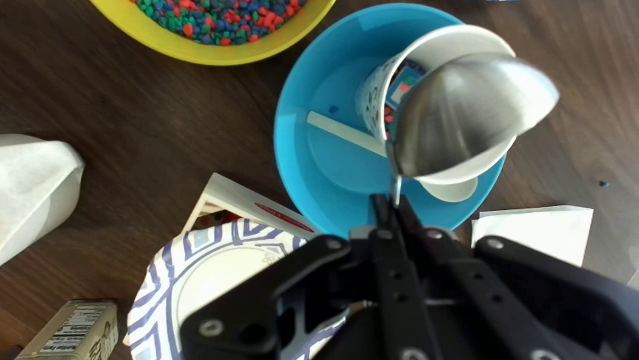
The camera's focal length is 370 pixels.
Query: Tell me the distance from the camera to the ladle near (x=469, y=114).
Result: roughly 12.9 centimeters
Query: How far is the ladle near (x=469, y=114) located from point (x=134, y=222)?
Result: roughly 28.5 centimeters
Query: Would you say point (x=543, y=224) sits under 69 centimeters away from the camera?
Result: yes
